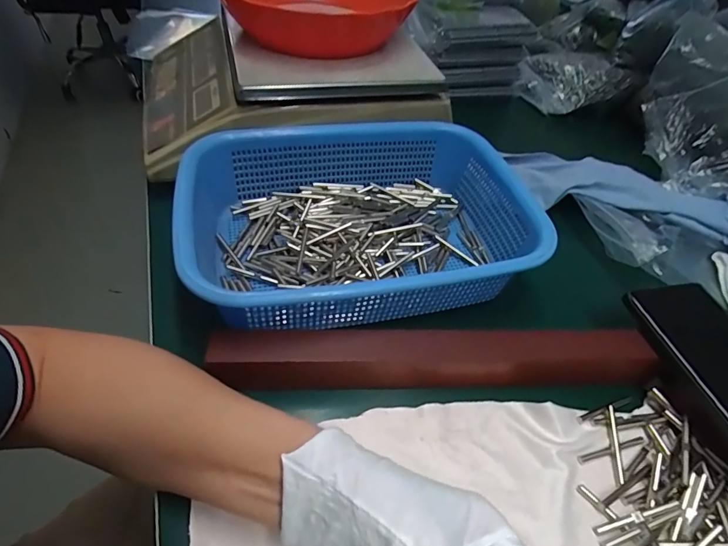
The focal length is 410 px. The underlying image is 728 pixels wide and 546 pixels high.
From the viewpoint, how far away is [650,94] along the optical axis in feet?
1.851

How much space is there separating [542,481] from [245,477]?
0.187 metres

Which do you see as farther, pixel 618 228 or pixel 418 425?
pixel 618 228

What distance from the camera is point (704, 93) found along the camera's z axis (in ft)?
1.602

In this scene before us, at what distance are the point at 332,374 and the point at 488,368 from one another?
114 mm

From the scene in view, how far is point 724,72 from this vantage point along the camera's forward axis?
493 millimetres

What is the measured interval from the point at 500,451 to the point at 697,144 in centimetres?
44.9

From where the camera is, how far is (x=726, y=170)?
0.479 m

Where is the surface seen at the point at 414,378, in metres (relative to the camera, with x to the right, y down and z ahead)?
(0.037, 0.077, 0.301)

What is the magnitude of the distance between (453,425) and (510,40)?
0.535 meters

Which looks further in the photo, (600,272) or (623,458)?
(600,272)

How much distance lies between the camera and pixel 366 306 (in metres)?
0.309

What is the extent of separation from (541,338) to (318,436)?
18.4cm

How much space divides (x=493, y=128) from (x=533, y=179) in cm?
23.7

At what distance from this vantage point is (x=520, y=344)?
0.300 metres

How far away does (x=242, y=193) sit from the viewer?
0.411 m

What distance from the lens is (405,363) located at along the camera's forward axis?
0.291m

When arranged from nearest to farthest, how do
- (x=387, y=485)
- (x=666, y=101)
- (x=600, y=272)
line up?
(x=387, y=485), (x=600, y=272), (x=666, y=101)

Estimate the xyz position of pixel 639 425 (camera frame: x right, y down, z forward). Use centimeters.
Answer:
(19.6, 10.9, 29.6)

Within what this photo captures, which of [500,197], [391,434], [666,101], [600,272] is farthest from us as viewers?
[666,101]

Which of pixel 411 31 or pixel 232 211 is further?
pixel 411 31

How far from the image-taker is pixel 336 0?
1.678 feet

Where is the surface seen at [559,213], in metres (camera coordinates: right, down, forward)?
(0.211, -0.064, 0.447)
